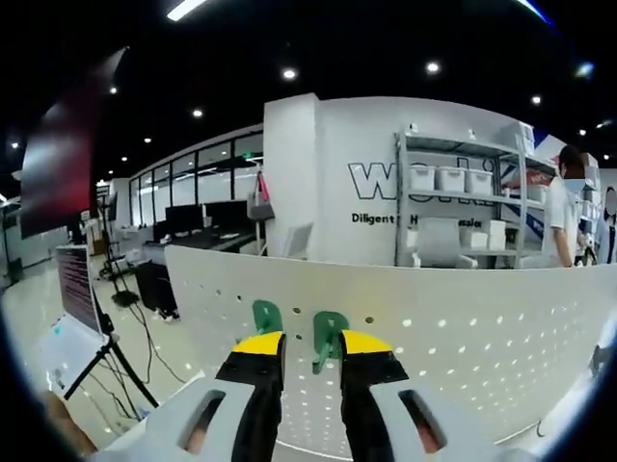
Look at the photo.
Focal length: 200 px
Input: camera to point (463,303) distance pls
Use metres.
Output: 0.10
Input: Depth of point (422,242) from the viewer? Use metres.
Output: 1.76
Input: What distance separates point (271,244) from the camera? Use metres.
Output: 2.62
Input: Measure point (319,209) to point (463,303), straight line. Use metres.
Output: 2.39
